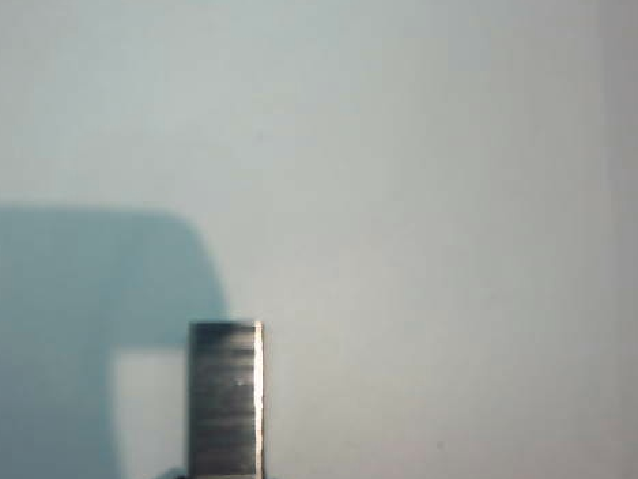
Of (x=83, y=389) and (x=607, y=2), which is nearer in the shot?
(x=83, y=389)

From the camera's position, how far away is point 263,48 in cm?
11.8

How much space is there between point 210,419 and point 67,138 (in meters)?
0.056

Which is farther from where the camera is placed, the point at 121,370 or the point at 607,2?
the point at 607,2

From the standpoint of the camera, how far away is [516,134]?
126 mm

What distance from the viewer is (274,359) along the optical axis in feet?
0.360

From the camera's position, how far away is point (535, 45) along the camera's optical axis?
0.129 meters

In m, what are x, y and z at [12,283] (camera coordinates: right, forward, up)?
(-0.052, 0.103, -0.008)

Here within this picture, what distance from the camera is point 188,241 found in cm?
11.0

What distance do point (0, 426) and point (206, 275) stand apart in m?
0.042

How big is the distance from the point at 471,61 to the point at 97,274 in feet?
0.272

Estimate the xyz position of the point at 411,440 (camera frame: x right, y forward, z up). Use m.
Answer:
(0.017, 0.112, -0.036)

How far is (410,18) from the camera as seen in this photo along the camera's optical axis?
0.410 feet

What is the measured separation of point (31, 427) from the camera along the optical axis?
100mm

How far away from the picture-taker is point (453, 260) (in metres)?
0.119

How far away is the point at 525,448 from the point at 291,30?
0.090 m

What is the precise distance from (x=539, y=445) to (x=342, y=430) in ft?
0.123

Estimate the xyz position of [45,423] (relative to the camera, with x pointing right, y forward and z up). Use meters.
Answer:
(-0.046, 0.101, -0.031)

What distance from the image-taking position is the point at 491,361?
118 millimetres

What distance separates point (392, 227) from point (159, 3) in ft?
0.199
